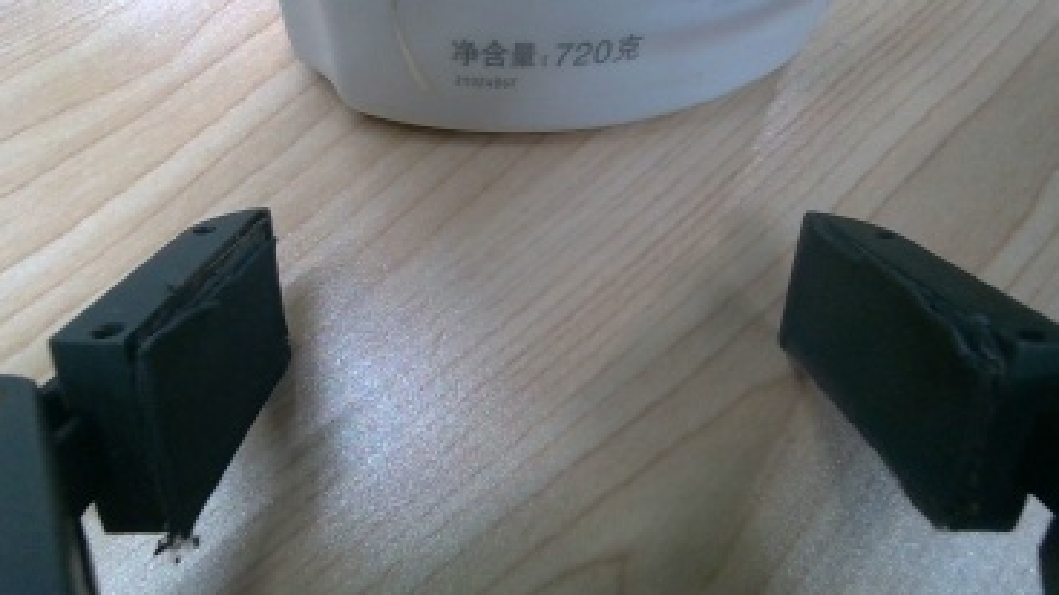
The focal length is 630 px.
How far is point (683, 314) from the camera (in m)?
0.104
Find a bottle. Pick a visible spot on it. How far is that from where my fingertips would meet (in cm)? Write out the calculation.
Where the fingertips would meet: pixel (551, 267), depth ≈ 11.2 cm
Bottle: pixel (479, 18), depth ≈ 9.0 cm
Forward = object depth - fingertip depth = 9.0 - 11.2 = -2.2 cm
Right of the fingertips ≈ -1.2 cm
Down from the fingertips ≈ -3.6 cm
Total distance = √(forward² + right² + down²) = √((-2.2)² + (-1.2)² + (-3.6)²) = 4.4 cm
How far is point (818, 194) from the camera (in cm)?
11.5
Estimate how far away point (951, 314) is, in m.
0.064
